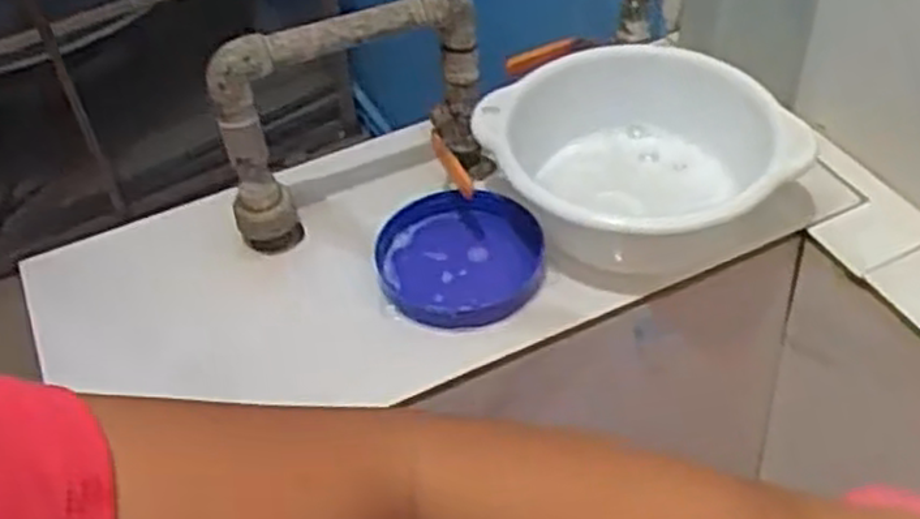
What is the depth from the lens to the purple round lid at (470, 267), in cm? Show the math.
Opposite edges: (375, 258), (544, 258)
Physical span parallel to the image plane: about 12.5 cm
Span in the image = 544 - 375 = 169 px
Focal length: about 950 px
Distance from the camera = focal length * physical span / span in the image = 950 * 12.5 / 169 = 70.3 cm
